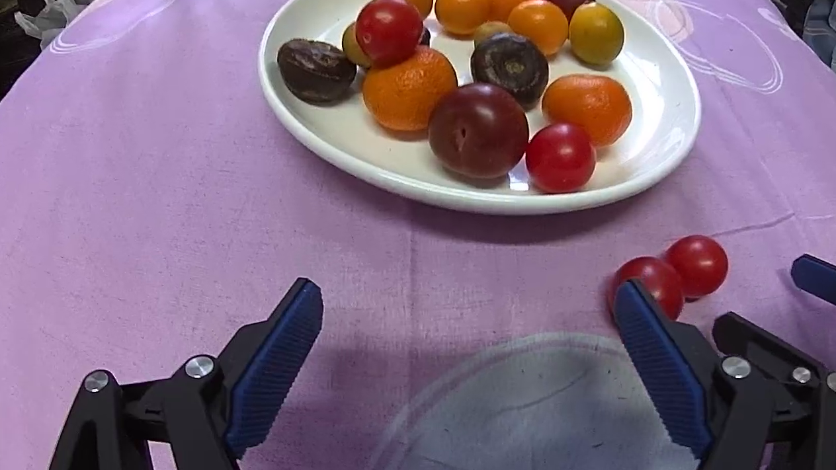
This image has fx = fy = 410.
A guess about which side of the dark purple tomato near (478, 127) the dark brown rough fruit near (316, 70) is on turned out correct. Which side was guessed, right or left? left
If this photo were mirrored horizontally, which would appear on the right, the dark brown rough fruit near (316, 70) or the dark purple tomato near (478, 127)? the dark brown rough fruit
